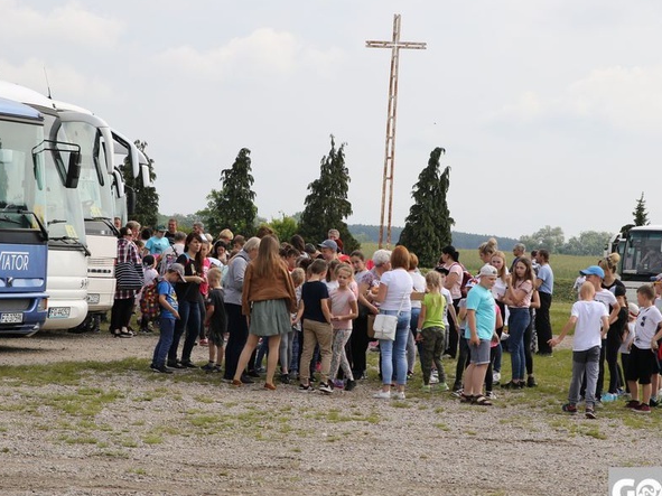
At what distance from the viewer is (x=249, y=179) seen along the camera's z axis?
227 ft

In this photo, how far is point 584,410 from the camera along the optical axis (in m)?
15.0

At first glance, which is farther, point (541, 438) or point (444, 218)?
point (444, 218)

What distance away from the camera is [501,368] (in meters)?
19.4

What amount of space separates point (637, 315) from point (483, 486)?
22.0 ft

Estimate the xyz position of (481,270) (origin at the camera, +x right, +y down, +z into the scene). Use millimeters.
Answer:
(1735, 259, 15304)

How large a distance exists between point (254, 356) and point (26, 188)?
144 inches

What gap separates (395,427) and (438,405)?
6.90 ft

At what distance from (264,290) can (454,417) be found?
2.93 m

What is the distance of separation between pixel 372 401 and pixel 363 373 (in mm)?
2353

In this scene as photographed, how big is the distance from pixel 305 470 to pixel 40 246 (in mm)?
8131

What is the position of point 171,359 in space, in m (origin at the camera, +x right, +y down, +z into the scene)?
(-2.09, 1.47, 17.38)

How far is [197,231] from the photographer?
20.1m

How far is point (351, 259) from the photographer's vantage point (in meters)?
18.2

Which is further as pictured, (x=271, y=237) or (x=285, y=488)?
(x=271, y=237)

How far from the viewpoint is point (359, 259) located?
1805 cm

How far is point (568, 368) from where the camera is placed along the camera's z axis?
20.1 m

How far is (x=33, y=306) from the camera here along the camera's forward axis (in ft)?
56.6

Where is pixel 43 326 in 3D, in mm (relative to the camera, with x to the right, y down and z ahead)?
(-3894, 1061, 17925)

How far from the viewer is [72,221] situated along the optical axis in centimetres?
1919

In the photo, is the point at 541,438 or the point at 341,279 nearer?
the point at 541,438

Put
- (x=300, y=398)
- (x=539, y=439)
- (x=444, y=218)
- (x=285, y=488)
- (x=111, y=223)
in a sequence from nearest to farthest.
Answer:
(x=285, y=488)
(x=539, y=439)
(x=300, y=398)
(x=111, y=223)
(x=444, y=218)

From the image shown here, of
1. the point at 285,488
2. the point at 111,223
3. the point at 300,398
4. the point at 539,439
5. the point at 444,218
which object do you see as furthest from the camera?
the point at 444,218
